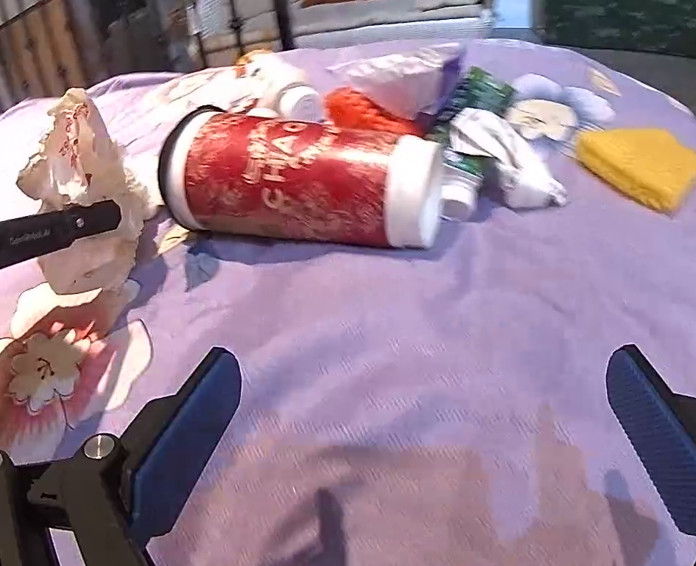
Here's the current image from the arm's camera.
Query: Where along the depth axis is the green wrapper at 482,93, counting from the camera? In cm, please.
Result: ~32.8 cm
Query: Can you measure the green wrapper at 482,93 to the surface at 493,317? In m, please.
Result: ~0.204 m
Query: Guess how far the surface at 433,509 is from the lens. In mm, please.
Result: ~157 mm
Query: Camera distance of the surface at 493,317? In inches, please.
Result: ~8.6 in
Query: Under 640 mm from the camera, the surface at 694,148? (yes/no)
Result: yes
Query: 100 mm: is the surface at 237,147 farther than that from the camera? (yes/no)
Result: yes
